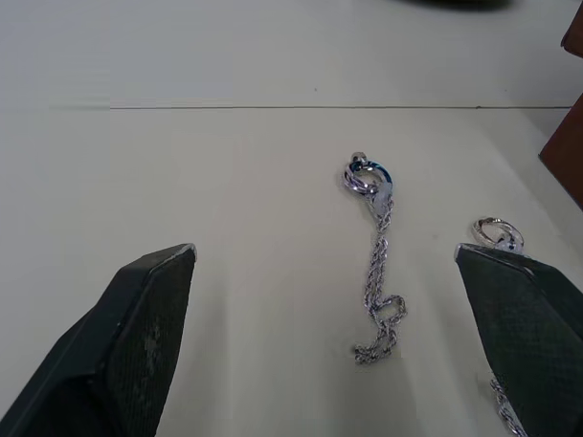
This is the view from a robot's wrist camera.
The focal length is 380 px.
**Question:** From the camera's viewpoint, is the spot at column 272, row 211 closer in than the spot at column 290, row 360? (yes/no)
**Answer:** no

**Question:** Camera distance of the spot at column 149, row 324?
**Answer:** 70 mm

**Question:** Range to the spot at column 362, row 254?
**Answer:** 149 mm

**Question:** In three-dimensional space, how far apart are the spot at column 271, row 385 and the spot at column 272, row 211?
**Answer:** 72 mm

